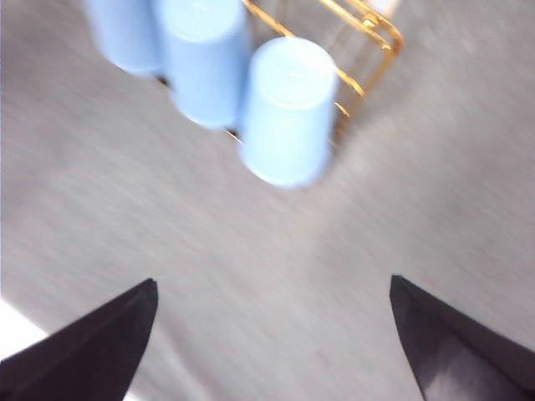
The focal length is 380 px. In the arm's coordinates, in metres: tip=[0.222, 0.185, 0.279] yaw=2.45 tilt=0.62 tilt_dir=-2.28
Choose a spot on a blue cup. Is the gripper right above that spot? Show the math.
Blue cup: pixel (287, 123)
Where the gripper would land: (268, 293)
Error right in the image ~ 0.010 m
Error up in the image ~ 0.115 m
Image right, in the arm's axes = (cos(yaw), sin(yaw)) = (cos(2.45), sin(2.45)) = (-0.770, 0.638)
Image up, in the arm's axes = (-sin(yaw), cos(yaw)) = (-0.638, -0.770)
Move = error right * image right + error up * image up = 0.010 * (-0.770, 0.638) + 0.115 * (-0.638, -0.770) = (-0.081, -0.082) m
Goal = tip + move = (0.222, 0.185) + (-0.081, -0.082) = (0.141, 0.103) m
Distance to move = sqrt((-0.081)**2 + (-0.082)**2) = 0.115 m
Lined up (within 0.02 m)? 0.115 >= 0.02, so no
